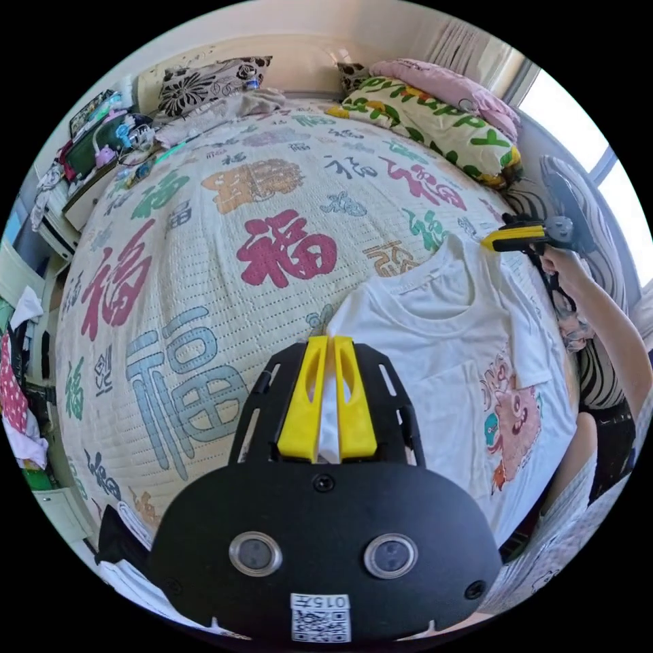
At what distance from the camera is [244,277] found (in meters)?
0.198

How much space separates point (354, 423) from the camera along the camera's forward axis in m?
0.069

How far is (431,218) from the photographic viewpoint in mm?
276

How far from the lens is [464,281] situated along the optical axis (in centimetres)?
24.4

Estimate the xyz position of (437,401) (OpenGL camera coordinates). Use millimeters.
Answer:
(124, -77, -189)

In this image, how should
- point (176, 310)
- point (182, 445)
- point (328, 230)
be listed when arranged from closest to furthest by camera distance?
1. point (182, 445)
2. point (176, 310)
3. point (328, 230)

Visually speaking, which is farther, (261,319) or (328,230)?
(328,230)

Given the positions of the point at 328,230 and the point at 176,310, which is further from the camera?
the point at 328,230

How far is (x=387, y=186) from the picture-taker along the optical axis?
28.9cm

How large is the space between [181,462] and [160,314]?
164 millimetres

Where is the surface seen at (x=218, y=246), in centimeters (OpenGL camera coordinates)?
(-13.7, 10.9, -20.1)

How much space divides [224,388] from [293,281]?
13.3cm

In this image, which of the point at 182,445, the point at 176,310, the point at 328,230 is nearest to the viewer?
the point at 182,445

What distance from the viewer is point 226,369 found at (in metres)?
0.169

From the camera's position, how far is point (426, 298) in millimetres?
223

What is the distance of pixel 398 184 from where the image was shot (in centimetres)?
29.7

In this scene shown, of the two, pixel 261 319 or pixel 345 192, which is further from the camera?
pixel 345 192

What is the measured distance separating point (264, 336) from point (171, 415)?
13.4 cm

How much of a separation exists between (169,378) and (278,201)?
0.909 ft

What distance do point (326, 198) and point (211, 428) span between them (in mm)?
340

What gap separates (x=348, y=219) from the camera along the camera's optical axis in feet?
0.809

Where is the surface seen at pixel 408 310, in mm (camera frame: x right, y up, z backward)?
(95, 27, -214)

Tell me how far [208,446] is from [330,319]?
0.181 metres
